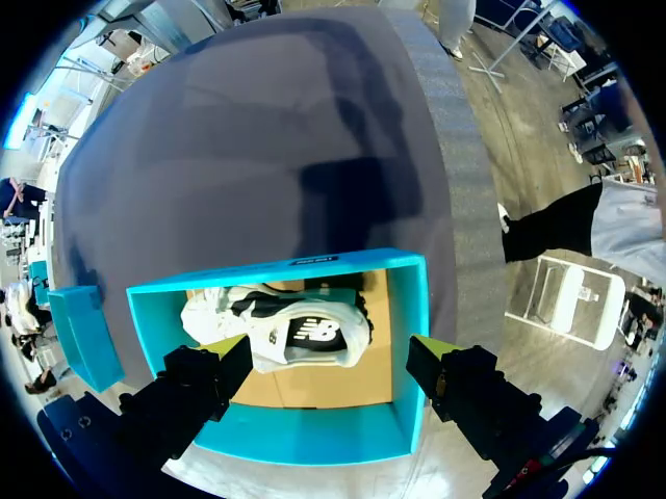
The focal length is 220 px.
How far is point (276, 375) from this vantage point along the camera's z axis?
0.344 m

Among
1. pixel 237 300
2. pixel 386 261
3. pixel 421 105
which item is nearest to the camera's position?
pixel 386 261

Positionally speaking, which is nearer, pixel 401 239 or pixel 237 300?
pixel 237 300

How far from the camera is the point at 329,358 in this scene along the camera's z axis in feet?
0.810

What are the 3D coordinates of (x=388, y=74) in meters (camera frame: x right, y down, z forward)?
(0.109, -0.342, 0.302)

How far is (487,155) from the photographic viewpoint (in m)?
0.312

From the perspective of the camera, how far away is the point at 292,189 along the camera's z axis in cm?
32.3

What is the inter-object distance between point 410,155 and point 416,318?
0.831 ft

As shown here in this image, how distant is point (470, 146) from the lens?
311 millimetres

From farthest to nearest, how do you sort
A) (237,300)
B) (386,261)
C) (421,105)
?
(421,105) → (237,300) → (386,261)

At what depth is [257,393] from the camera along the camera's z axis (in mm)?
349

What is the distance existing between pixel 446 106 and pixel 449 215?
0.221 m

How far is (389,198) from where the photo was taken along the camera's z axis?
1.048 ft

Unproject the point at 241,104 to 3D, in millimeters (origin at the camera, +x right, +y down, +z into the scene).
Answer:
(-166, -279, 314)

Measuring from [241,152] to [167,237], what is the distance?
21.6cm

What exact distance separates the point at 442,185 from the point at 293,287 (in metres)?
0.291

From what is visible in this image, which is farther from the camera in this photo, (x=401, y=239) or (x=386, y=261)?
(x=401, y=239)

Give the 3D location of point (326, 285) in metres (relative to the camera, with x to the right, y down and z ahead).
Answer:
(-0.008, 0.046, 0.331)

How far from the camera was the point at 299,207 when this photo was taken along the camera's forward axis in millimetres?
325

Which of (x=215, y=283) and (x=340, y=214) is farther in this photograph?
(x=340, y=214)

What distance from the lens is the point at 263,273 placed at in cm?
19.1

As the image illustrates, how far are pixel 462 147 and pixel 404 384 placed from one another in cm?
40.5

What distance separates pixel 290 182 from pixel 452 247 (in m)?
0.278
